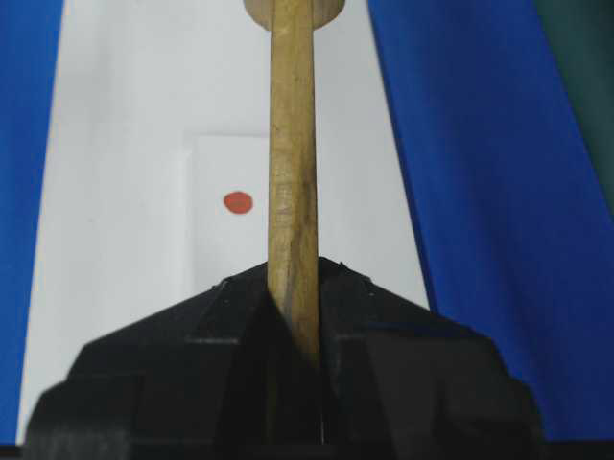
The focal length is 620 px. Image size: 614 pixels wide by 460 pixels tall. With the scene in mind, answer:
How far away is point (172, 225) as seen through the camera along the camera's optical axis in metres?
0.390

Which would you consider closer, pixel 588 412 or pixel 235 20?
pixel 588 412

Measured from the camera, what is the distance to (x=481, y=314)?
0.391m

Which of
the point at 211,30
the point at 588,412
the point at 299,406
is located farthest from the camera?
the point at 211,30

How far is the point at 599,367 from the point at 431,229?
0.134m

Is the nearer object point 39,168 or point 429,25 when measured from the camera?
point 39,168

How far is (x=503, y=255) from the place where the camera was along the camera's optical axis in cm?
41.7

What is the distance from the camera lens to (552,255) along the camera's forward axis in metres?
0.424

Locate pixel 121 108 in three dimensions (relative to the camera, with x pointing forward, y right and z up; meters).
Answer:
(0.426, -0.124, 0.089)

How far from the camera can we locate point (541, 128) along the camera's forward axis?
481 mm

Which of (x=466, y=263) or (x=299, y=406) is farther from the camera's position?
(x=466, y=263)

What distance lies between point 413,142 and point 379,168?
0.039 m

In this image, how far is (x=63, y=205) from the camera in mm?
385

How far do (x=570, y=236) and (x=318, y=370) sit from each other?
1.193 feet

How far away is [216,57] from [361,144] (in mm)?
126

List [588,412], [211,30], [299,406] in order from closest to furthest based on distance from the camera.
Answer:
[299,406] < [588,412] < [211,30]

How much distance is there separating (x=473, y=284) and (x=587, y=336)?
0.078 meters

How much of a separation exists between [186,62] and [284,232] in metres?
0.359

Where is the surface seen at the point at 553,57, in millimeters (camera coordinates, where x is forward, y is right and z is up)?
(518, 208, 151)

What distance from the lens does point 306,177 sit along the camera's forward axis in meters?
0.133

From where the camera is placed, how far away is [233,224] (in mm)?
386

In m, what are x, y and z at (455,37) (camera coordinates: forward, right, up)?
(0.516, 0.126, 0.167)

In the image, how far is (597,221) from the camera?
443mm
